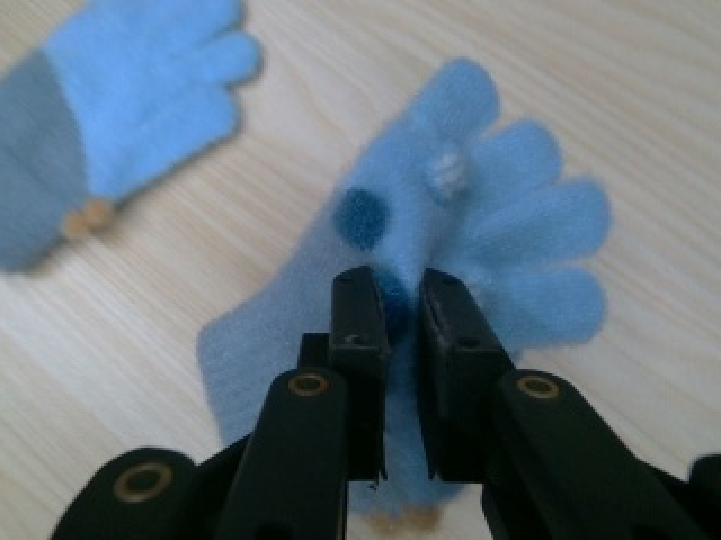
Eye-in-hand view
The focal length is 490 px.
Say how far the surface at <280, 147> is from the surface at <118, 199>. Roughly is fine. around 6 cm
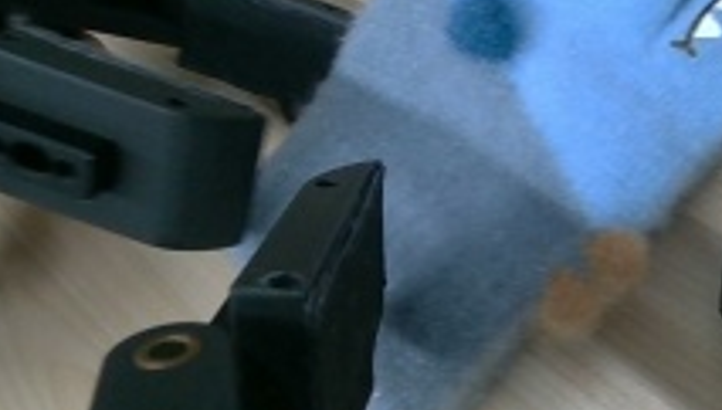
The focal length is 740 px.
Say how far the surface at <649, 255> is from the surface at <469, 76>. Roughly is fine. around 4 cm
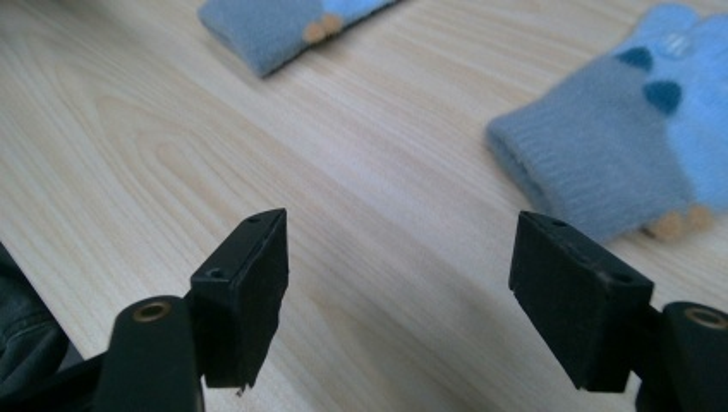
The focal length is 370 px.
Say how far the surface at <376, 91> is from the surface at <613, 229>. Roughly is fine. around 11 cm
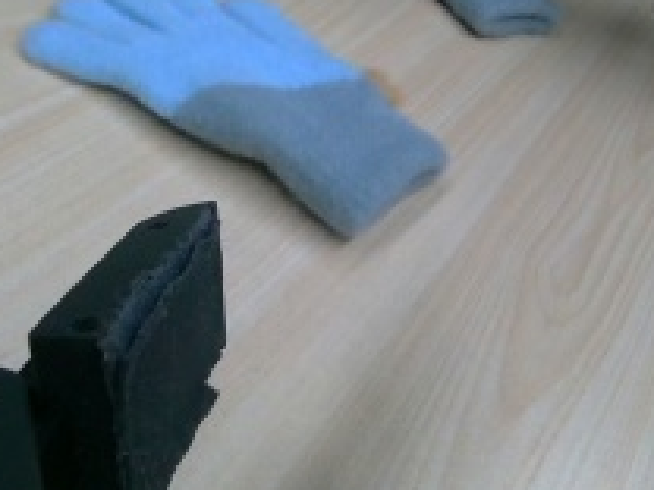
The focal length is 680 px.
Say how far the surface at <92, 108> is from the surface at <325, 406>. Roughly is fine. around 11 cm
